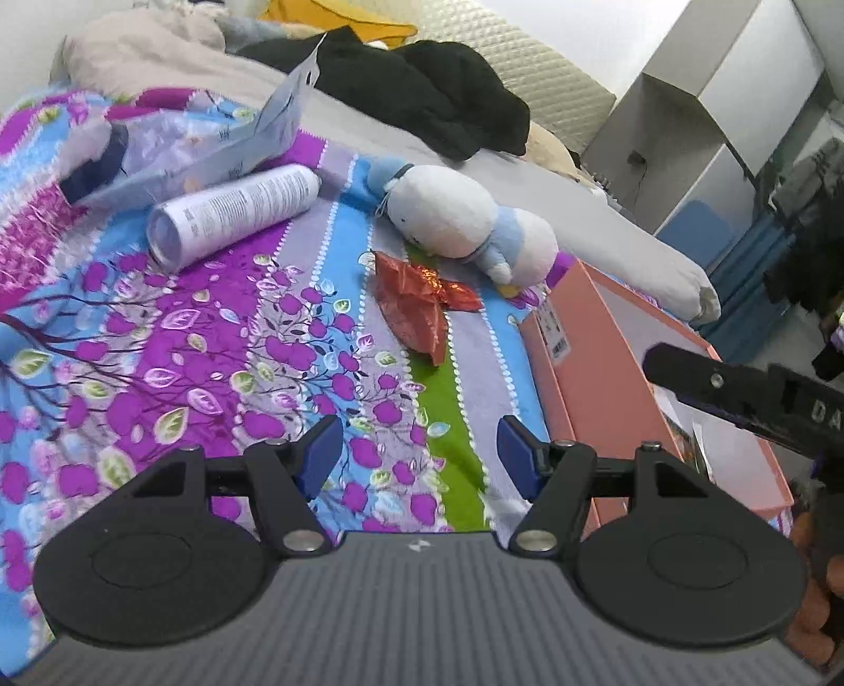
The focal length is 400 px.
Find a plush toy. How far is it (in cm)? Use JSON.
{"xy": [438, 208], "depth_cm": 42.0}
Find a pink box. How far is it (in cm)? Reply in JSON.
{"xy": [596, 396], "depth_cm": 32.7}
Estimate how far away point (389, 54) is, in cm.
62.7
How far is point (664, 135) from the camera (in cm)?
178.9
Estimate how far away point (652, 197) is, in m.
1.859
